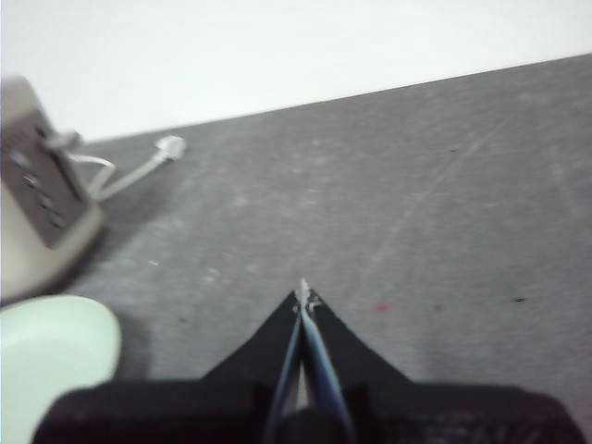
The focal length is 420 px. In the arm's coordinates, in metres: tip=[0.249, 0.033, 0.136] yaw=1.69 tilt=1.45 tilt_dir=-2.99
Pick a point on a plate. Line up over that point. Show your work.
Plate: pixel (51, 355)
Spot straight below the gripper: below the image
Gap right in the image: about -0.218 m
Gap up in the image: about 0.127 m
Image right, in the arm's axes = (cos(yaw), sin(yaw)) = (cos(1.69), sin(1.69)) = (-0.119, 0.993)
Image up, in the arm's axes = (-sin(yaw), cos(yaw)) = (-0.993, -0.119)
Move = gap right * image right + gap up * image up = -0.218 * (-0.119, 0.993) + 0.127 * (-0.993, -0.119) = (-0.100, -0.232) m
Target = tip + move = (0.249, 0.033) + (-0.100, -0.232) = (0.149, -0.199) m
Distance to move = sqrt((-0.100)^2 + (-0.232)^2) = 0.253 m
Already lined up (within 0.02 m)? 0.253 >= 0.02, so no
